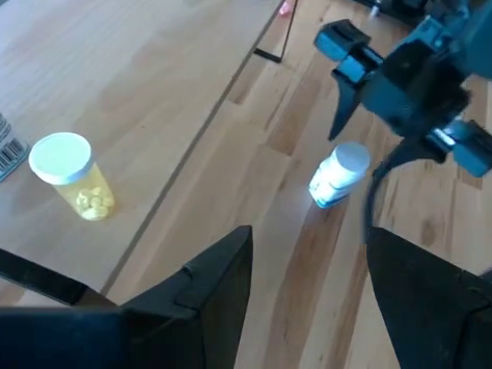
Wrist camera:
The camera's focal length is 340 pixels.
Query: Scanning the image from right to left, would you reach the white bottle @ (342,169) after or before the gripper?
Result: before
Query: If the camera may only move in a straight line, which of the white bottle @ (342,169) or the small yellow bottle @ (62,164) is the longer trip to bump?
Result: the white bottle
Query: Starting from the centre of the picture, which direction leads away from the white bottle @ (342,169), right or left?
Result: left
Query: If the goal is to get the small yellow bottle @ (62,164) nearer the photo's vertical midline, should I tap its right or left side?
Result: left
